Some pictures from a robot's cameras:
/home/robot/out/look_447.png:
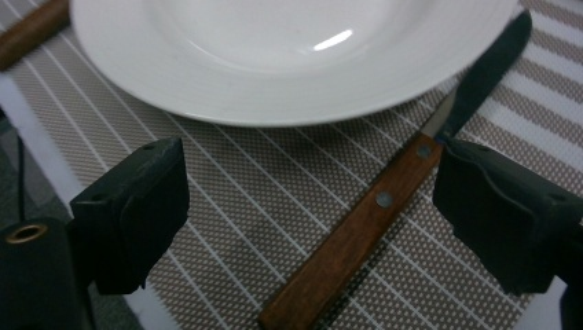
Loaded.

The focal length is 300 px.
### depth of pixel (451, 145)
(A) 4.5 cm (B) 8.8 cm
B

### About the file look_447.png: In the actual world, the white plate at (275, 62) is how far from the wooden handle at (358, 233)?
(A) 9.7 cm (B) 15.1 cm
A

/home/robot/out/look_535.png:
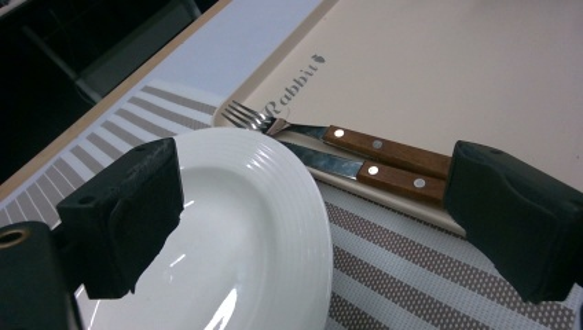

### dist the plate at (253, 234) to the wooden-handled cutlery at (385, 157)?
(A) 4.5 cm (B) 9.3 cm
B

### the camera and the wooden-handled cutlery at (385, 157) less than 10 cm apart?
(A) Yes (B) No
B

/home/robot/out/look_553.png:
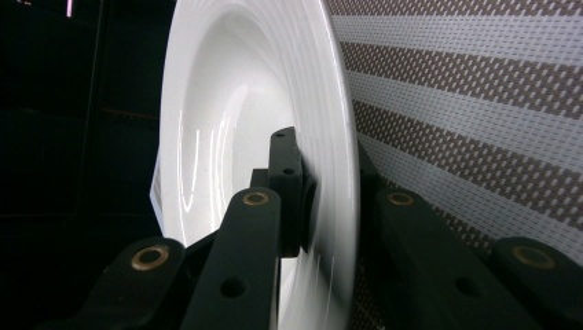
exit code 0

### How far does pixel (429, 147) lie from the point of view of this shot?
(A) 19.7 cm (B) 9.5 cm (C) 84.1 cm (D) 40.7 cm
B

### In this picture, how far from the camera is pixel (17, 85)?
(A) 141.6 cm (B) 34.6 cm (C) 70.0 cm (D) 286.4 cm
A

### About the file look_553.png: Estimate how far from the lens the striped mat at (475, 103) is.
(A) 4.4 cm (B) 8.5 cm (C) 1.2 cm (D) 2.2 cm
B

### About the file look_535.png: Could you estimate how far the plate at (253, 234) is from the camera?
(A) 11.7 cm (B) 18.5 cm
B

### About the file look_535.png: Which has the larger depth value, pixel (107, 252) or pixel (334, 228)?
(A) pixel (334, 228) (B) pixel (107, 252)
A

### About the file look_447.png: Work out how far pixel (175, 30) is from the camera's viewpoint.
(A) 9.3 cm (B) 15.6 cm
B

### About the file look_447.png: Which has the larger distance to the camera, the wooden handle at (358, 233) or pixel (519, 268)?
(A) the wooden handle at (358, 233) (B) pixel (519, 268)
A

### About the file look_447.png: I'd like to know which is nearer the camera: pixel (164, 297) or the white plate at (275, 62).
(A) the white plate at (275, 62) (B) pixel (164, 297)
B

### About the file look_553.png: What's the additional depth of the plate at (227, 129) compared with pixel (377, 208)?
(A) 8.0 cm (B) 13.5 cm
B

